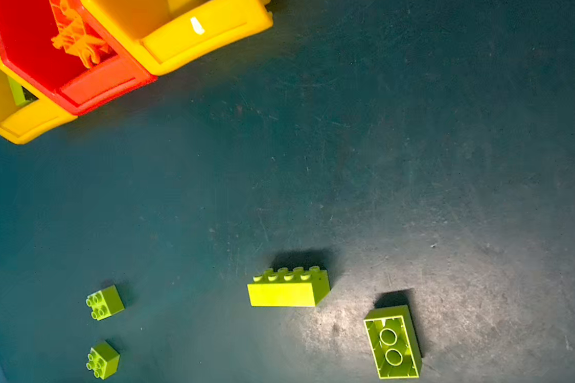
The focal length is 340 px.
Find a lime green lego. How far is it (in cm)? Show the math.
Pixel: (391, 335)
Opposite edges: (384, 307), (402, 378)
Span in the image = sqrt((402 - 384)^2 + (378 - 307)^2) = 73 px
Actual span: about 5.3 cm
Distance from the camera = focal length * actual span / span in the image = 340 * 5.3 / 73 = 24.7 cm
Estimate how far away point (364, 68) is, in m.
0.250
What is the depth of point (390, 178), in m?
0.258
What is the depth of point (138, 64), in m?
0.284
